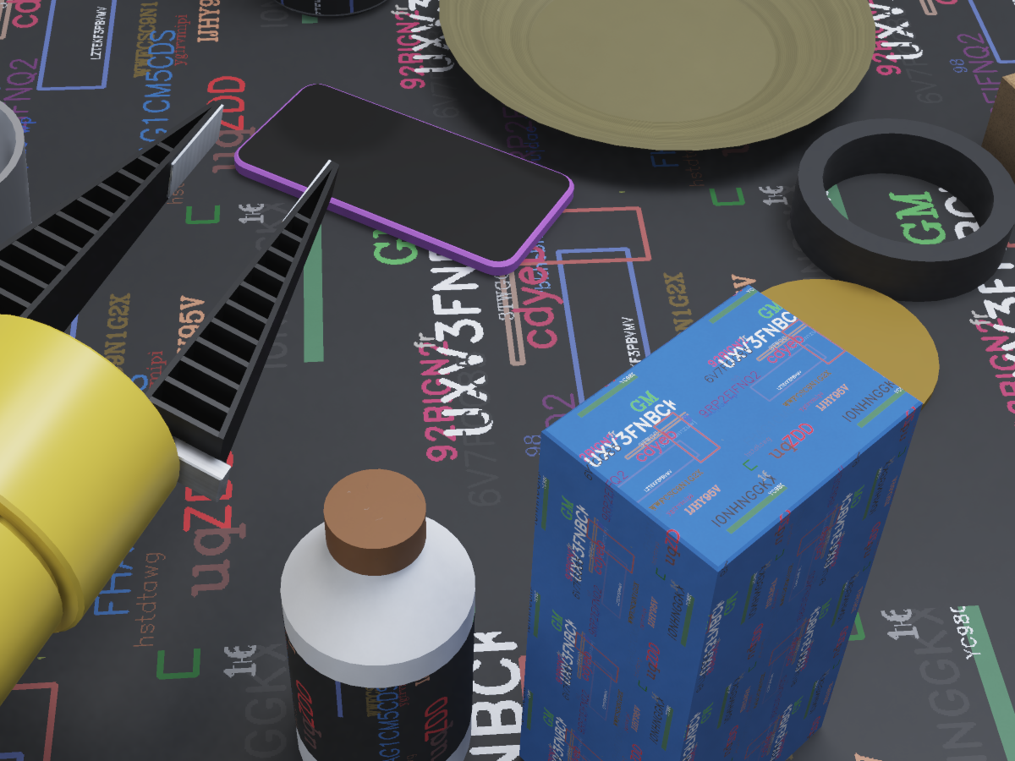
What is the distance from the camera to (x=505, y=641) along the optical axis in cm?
60.9

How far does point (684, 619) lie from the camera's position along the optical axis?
447 mm

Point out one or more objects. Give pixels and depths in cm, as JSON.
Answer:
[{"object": "phone", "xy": [408, 177], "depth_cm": 77.0}]

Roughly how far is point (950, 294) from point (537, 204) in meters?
0.19

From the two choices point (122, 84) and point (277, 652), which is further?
point (122, 84)

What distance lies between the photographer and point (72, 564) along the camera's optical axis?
1.447 feet

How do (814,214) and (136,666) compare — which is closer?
(136,666)

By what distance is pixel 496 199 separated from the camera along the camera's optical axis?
762 mm

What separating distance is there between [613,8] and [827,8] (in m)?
0.11

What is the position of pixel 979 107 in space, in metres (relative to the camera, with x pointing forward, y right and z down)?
(0.832, 0.234, -0.135)

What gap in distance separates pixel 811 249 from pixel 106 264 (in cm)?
34.2

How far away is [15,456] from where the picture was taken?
434mm

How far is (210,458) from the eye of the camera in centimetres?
48.4

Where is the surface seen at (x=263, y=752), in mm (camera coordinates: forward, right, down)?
(575, -83, 127)

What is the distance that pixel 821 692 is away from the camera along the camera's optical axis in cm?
56.2

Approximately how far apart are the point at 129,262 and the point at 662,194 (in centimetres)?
24.4

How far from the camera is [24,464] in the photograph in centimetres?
43.5

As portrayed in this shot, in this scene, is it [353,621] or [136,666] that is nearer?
[353,621]
